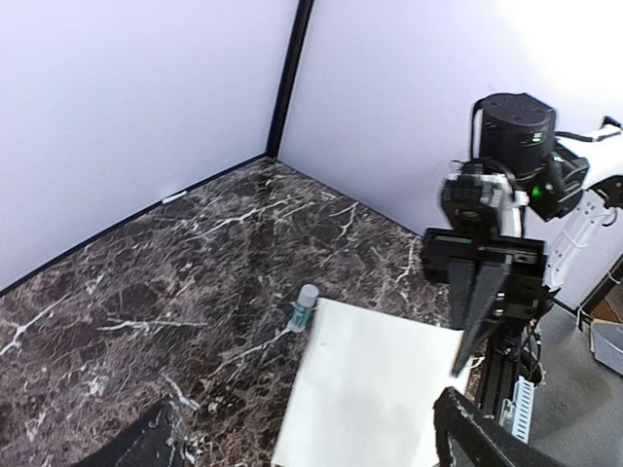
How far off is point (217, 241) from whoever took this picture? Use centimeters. It's roughly 61.8 centimeters from the lens.
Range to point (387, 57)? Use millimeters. Around 708 millimeters.
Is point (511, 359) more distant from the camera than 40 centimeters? Yes.
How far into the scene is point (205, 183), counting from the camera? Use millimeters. 759 millimeters or so.
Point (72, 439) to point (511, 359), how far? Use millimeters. Close to 721 millimeters.
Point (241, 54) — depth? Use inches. Close to 26.9 inches.
